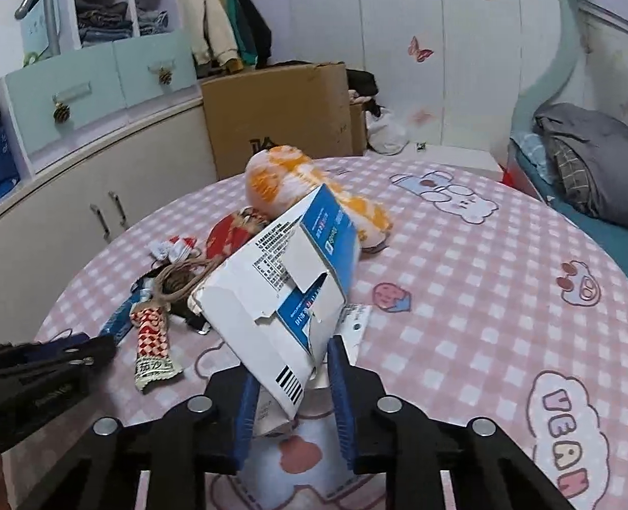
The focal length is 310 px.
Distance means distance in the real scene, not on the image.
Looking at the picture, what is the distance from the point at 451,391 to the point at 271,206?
6.63 inches

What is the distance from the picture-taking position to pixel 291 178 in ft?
0.702

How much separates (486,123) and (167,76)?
1475 millimetres

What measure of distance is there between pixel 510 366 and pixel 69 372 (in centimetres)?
23.4

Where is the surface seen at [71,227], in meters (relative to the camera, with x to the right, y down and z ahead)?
(-0.596, -0.074, 0.604)

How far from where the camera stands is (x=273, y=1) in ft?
3.932

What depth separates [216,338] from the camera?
19.7 cm

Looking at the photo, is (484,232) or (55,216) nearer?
(484,232)

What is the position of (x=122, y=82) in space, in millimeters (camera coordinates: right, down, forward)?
(-589, -552, 743)

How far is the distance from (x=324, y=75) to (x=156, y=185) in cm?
62.7

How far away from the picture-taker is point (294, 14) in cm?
127.4

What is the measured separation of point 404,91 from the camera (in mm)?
1397

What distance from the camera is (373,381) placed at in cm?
9.0

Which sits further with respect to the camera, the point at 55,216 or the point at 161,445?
the point at 55,216

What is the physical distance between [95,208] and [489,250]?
2.768 ft

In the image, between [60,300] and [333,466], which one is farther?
[60,300]

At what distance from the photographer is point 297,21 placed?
129.6 cm

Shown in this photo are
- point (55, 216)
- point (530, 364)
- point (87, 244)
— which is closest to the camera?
point (530, 364)

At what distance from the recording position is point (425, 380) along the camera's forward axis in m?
0.158

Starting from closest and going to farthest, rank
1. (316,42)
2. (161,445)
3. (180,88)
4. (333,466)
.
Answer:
(161,445) → (333,466) → (180,88) → (316,42)

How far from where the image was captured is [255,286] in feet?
0.352

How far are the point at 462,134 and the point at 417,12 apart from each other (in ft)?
2.221

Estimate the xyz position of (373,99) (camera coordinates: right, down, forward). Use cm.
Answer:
(29.1, -74.7, 136.0)
